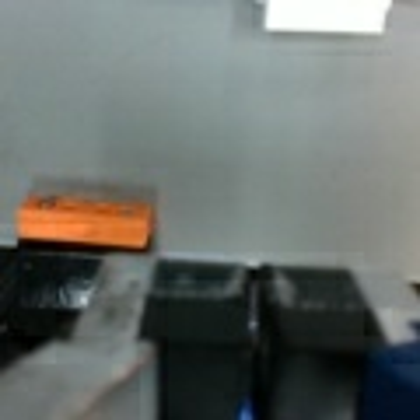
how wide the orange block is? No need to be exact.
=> 2 centimeters.
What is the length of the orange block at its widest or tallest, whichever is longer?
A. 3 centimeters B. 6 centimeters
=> B.
